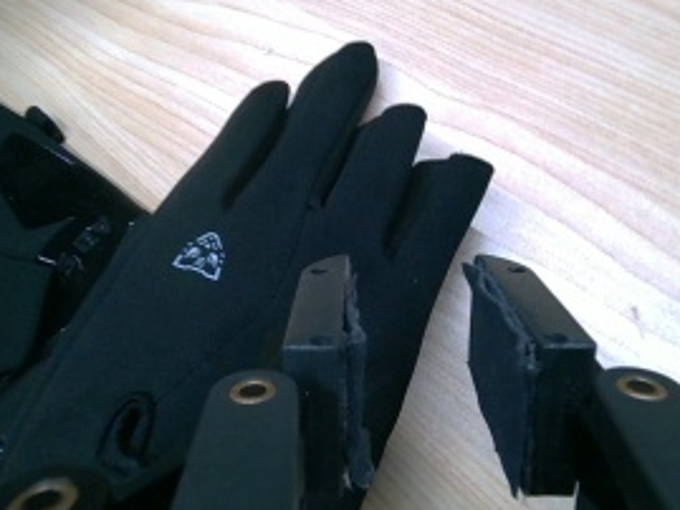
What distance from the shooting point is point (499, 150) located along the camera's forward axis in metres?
0.189

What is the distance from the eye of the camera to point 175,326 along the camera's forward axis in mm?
145

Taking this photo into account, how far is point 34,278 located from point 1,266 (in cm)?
1.3

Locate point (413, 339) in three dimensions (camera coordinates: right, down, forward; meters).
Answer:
(0.021, 0.024, 0.151)

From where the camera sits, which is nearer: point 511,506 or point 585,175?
point 511,506

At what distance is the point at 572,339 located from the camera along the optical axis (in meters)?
0.072

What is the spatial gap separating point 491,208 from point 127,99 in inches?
5.81

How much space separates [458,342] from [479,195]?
46mm

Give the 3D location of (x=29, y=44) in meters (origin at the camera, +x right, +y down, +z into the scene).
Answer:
(-0.134, -0.091, 0.244)

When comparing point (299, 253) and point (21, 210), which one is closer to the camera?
point (299, 253)

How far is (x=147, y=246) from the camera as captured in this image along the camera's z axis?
0.157 m

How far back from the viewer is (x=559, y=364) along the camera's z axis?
7.1 centimetres

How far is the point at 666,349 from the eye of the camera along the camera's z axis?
15.3 cm

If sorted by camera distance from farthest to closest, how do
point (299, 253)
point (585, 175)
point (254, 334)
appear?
point (585, 175), point (299, 253), point (254, 334)

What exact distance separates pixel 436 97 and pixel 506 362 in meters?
0.141

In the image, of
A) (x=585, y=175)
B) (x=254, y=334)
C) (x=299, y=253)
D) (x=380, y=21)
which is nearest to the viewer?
(x=254, y=334)

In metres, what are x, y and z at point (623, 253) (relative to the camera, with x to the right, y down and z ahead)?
(0.088, 0.000, 0.167)

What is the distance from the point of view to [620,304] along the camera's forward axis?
0.525 feet

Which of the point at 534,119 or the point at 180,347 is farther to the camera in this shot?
the point at 534,119

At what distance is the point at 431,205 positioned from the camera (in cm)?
16.5

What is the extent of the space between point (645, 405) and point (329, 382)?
0.039 meters

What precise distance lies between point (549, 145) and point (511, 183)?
0.020m

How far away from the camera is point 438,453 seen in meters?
0.149
